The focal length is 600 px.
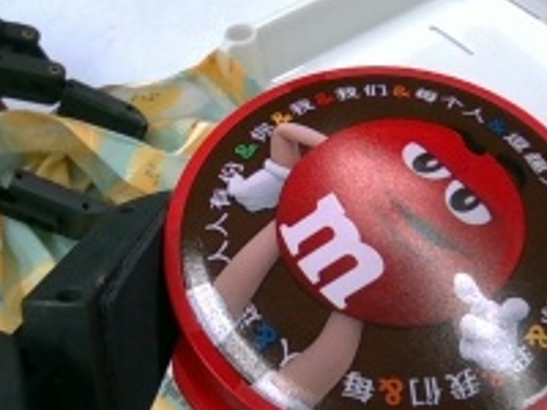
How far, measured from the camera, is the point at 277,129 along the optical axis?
96mm

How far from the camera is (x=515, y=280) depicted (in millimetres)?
80

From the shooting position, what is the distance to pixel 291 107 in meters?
0.10

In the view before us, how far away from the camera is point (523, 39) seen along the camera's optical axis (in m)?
0.33

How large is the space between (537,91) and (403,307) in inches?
10.56

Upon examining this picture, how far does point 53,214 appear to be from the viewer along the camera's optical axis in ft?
0.80

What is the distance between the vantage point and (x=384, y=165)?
3.59 inches

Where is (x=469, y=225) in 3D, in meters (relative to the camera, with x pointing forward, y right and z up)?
(0.085, 0.029, -0.003)

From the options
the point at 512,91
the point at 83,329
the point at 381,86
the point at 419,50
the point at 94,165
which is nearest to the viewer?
the point at 83,329

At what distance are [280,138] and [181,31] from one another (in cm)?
30.3

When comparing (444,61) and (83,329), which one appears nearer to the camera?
(83,329)

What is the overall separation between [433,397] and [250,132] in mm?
49

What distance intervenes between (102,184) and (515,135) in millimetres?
212

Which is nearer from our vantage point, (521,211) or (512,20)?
(521,211)

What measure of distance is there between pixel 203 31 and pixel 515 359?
334 millimetres

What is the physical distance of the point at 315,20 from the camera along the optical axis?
0.32m

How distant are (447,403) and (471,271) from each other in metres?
0.02

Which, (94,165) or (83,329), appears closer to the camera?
(83,329)

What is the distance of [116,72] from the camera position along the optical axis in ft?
1.18

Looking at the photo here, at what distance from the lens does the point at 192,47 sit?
364 mm

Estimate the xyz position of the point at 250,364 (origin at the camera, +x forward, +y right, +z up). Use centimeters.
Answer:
(7.7, -0.3, -2.1)

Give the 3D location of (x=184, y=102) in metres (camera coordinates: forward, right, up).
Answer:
(0.288, -0.041, 0.049)

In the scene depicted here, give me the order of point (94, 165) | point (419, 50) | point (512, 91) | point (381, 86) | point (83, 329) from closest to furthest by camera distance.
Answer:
point (83, 329) < point (381, 86) < point (94, 165) < point (512, 91) < point (419, 50)
